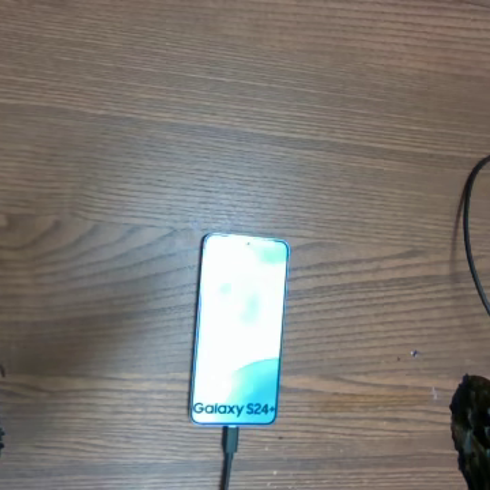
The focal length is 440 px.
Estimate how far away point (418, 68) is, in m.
0.431
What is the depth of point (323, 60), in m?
0.409
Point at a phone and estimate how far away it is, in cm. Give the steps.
Position in the image: (244, 260)
Opposite edges: (232, 423), (246, 236)
Size in the image = sqrt((246 - 232)**2 + (423 - 236)**2) = 188 px
True size ~ 15.7 cm
Depth = focal length * true size / size in the image = 440 * 15.7 / 188 = 36.7 cm
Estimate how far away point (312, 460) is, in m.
0.390
